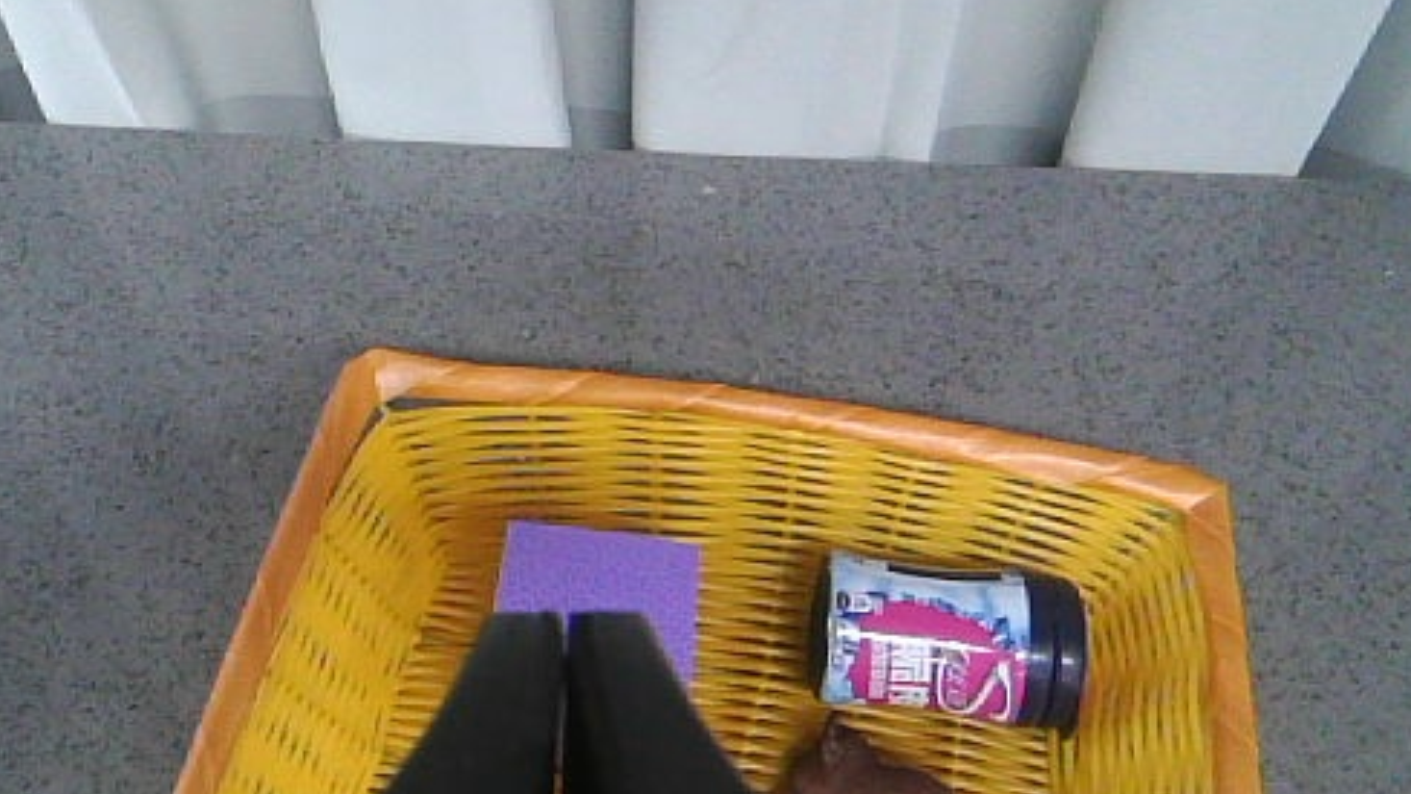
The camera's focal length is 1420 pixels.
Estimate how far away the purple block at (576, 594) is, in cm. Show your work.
Actual size ≈ 5.9 cm
Edge pixels: (499, 582), (696, 613)
Size in pixels = √((696 - 499)² + (613 - 582)²) = 199 px
Distance = focal length × actual size / size in pixels = 1420 × 5.9 / 199 = 42.1 cm
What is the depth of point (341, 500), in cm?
45.2
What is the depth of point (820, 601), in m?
0.45
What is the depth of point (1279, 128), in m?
0.57
